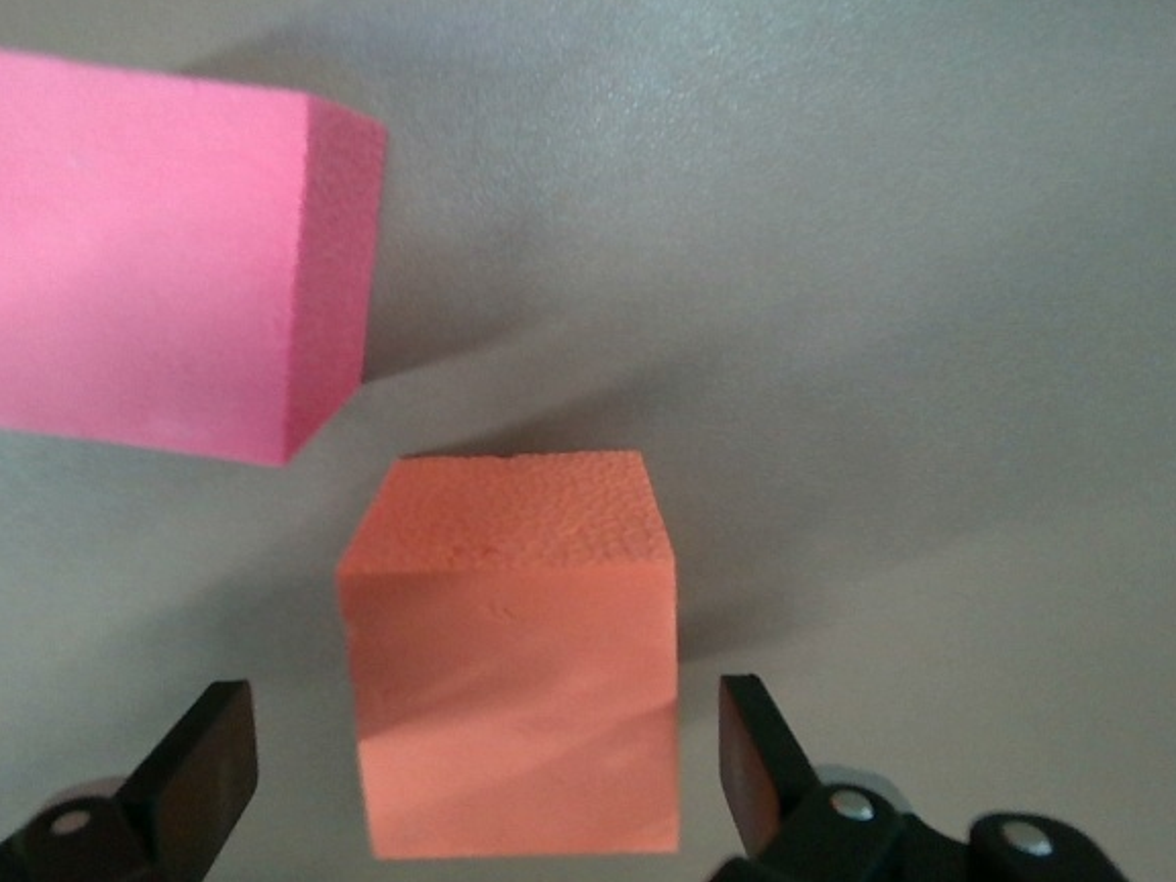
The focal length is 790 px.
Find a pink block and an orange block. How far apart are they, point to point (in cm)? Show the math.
Pink block: at (156, 237), depth ≈ 12.2 cm
Orange block: at (509, 580), depth ≈ 13.4 cm
Offset across the image ≈ 7.8 cm
Depth offset = 13.4 - 12.2 = 1.2 cm
Total distance = sqrt(offset across the image^2 + depth offset^2) = sqrt(7.8^2 + 1.2^2) = 7.9 cm
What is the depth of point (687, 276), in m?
0.181
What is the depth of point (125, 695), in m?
0.210
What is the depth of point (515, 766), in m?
0.142
